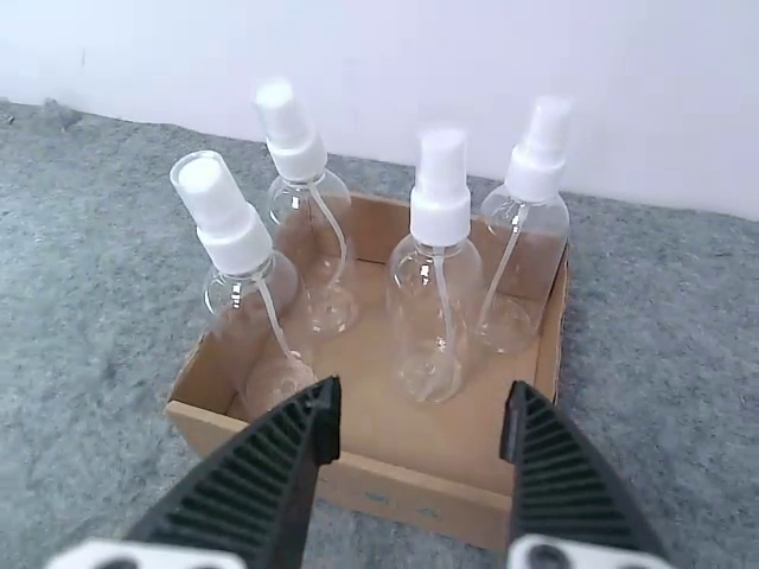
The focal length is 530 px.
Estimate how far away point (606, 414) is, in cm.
27.1
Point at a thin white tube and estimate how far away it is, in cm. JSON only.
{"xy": [312, 186], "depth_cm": 24.7}
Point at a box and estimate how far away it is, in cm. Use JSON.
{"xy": [388, 480], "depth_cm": 20.4}
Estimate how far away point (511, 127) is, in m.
0.386
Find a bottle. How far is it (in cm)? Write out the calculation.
Location: (433, 266)
Opposite edges: (388, 266), (480, 266)
Size in pixels = 480 − 388 = 92 px
Physical size ≈ 4.0 cm
Depth = focal length × physical size ÷ size in pixels = 530 × 4.0 ÷ 92 = 23.0 cm
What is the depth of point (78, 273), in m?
0.354
